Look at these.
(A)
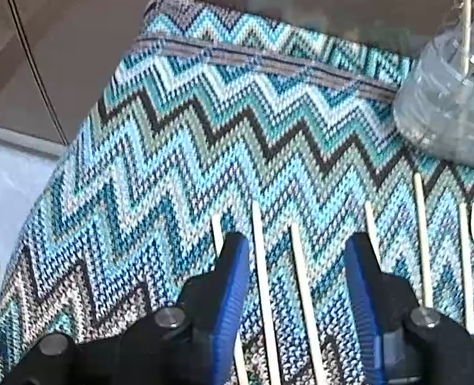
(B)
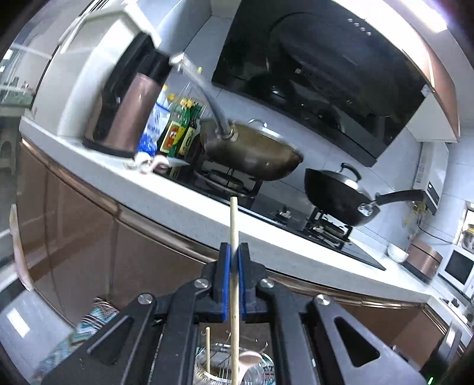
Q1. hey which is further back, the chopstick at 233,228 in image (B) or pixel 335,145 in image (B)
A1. pixel 335,145 in image (B)

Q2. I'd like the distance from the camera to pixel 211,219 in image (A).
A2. 27.2 centimeters

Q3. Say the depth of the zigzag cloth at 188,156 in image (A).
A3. 29.2 centimeters

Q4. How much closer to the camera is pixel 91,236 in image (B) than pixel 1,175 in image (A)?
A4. 51.7 centimeters

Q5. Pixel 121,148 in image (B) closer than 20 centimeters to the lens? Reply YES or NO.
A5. NO

